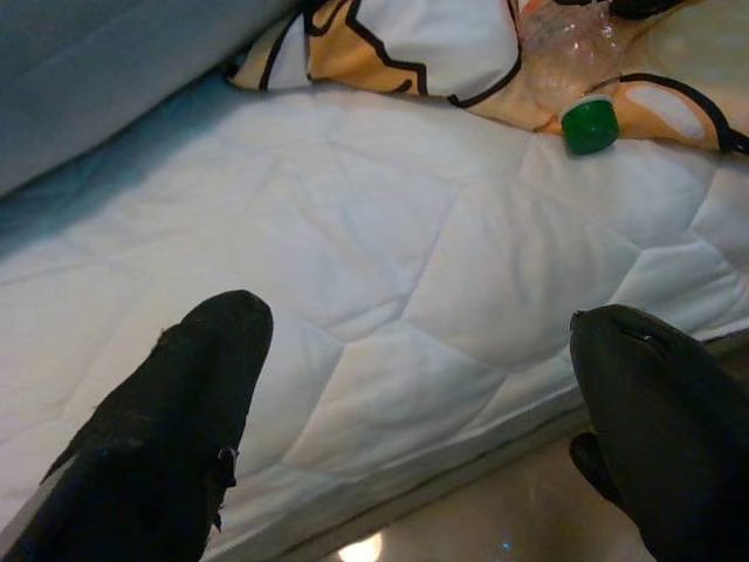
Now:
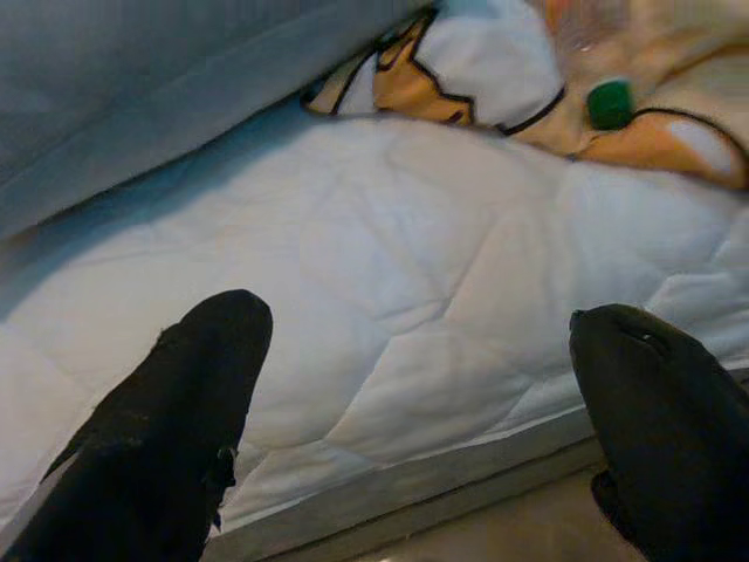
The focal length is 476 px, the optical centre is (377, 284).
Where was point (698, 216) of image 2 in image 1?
[672, 183]
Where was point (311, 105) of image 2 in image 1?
[236, 80]
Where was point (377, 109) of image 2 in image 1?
[312, 80]
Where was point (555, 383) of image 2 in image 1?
[530, 373]
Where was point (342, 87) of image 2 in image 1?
[268, 56]
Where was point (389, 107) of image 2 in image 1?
[326, 77]
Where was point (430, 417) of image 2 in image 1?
[397, 425]
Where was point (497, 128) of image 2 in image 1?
[451, 100]
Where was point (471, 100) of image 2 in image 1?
[419, 67]
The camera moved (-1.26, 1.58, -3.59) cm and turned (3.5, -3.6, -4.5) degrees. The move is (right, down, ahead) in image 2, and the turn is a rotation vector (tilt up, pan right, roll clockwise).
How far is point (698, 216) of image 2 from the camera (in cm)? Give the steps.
Match in image 1: (672, 183)
Lens distortion: small
Corrected for the turn = (672, 183) rotated by (-3.5, 3.6, 4.5) degrees = (718, 235)
Parallax in x = 718 − 698 = 20 px
Pixels from centre = 718 − 377 = 341 px
Depth = (focal length × move right − pixels from centre × move ahead) ÷ parallax = (476 × (-1.26) − 341 × (-3.59)) ÷ 20 = (-599.76 − (-1224.19)) ÷ 20 = 624.43 ÷ 20 = 31.2 cm
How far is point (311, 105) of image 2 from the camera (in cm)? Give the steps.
Match in image 1: (236, 80)
Lens distortion: small
Corrected for the turn = (236, 80) rotated by (-3.5, 3.6, 4.5) degrees = (285, 108)
Parallax in x = 285 − 311 = -26 px
Pixels from centre = 285 − 377 = -92 px
Depth = (focal length × move right − pixels from centre × move ahead) ÷ parallax = (476 × (-1.26) − (-92) × (-3.59)) ÷ (-26) = (-599.76 − 330.28) ÷ (-26) = -930.04 ÷ (-26) = 35.8 cm
